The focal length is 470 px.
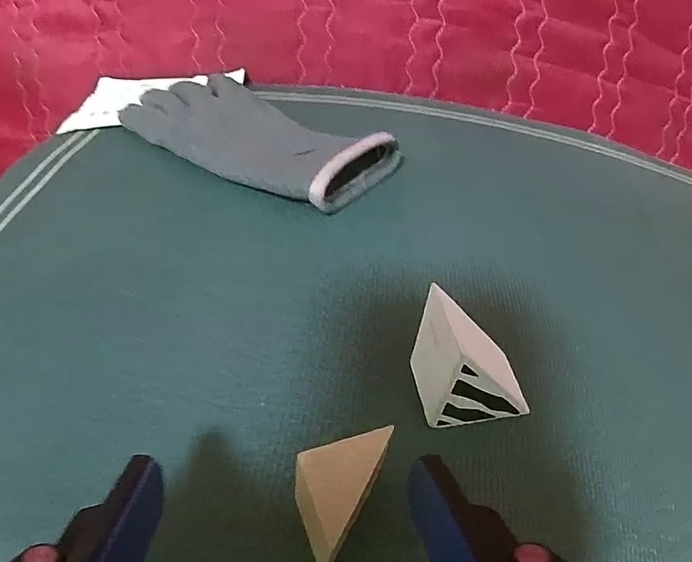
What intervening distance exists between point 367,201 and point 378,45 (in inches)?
8.63

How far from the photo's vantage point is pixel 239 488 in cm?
13.2

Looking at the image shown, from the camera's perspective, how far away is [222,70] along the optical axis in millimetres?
407

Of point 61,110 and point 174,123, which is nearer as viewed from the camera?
point 174,123

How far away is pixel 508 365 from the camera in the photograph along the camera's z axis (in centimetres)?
17.6

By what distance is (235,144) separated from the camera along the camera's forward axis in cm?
27.2

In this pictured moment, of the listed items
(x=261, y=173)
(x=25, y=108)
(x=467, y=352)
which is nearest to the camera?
(x=467, y=352)

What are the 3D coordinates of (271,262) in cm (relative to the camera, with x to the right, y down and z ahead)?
(-3.4, -0.9, 21.5)

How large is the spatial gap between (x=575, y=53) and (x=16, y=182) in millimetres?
493

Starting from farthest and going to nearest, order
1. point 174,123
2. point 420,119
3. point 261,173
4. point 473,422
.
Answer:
point 420,119, point 174,123, point 261,173, point 473,422

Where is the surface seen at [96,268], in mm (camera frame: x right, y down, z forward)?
(-117, -8, 202)

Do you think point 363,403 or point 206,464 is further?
point 363,403

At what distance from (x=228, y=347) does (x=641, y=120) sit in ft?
1.598

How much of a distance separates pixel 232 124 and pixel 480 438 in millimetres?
236

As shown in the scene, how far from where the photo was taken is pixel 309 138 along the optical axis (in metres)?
0.295

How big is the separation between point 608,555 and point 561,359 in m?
0.086

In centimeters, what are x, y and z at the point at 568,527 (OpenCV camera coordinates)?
(7.7, 7.8, 12.9)

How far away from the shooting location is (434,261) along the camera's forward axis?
0.228 metres

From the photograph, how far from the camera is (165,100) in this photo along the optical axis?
1.039 feet

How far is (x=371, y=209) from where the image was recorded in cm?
25.6

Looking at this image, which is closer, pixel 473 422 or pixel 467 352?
pixel 467 352

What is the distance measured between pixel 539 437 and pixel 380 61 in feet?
1.184

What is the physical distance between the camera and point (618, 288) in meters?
0.232
